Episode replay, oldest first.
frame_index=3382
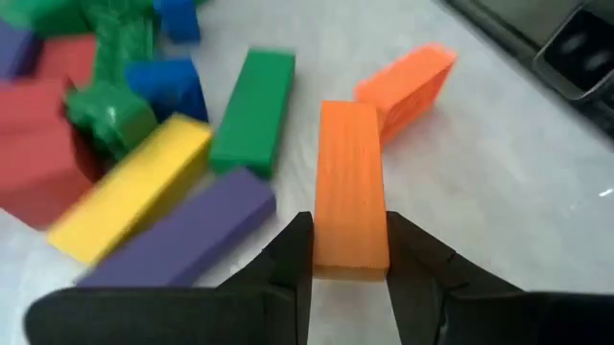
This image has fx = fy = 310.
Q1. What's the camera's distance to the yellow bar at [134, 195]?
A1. 12.6 cm.

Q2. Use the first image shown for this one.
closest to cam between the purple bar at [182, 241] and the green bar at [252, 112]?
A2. It looks like the purple bar is nearer.

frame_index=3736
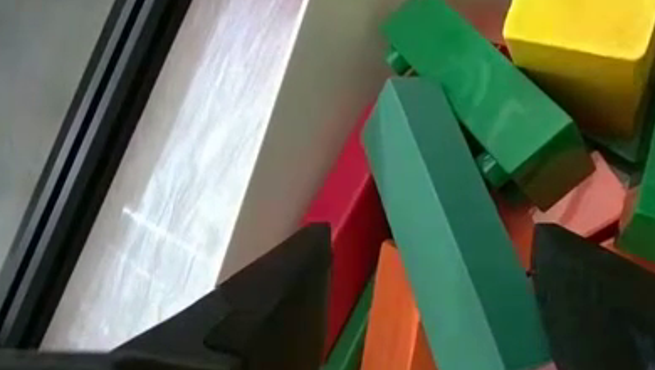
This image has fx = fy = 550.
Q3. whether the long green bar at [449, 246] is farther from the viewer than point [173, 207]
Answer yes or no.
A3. no

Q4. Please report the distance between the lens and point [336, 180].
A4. I'd estimate 16.1 cm.

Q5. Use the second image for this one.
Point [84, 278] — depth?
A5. About 28.7 cm.

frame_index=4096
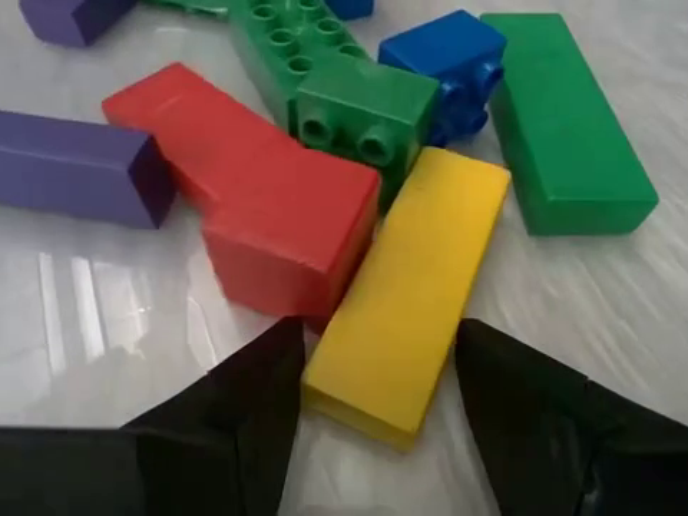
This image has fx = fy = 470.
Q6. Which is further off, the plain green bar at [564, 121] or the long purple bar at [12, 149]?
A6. It's the plain green bar.

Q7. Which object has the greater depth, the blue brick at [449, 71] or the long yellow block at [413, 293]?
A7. That would be the blue brick.

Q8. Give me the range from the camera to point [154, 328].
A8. The depth is 11.2 cm.

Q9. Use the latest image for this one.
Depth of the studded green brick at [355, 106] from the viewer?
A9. Close to 11.2 cm.

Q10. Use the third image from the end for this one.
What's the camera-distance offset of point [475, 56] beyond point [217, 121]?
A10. 5.9 cm, approximately.

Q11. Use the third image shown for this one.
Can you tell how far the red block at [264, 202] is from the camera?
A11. I'd estimate 9.7 cm.

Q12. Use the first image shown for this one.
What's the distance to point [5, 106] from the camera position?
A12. About 13.3 cm.

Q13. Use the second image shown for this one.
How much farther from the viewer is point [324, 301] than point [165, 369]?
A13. 5.1 cm.

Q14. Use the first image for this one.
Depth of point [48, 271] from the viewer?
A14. The camera is 12.3 cm from point [48, 271].

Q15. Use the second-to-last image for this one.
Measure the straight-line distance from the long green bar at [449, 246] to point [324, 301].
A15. 3.3 cm

